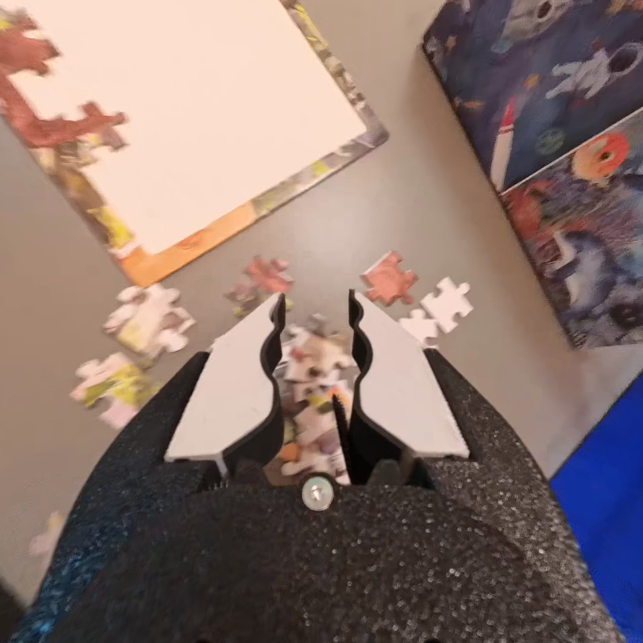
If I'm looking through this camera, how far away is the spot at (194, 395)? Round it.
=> 8 cm from the camera.
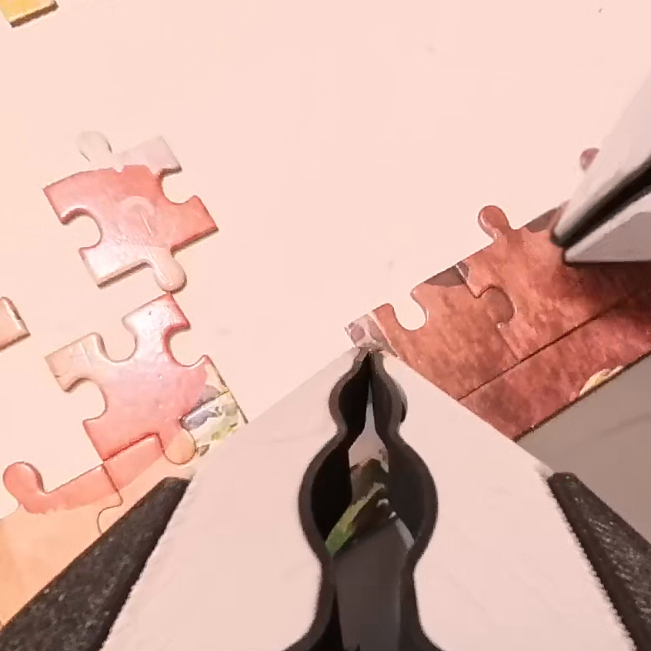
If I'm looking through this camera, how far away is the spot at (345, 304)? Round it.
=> 16 cm from the camera.
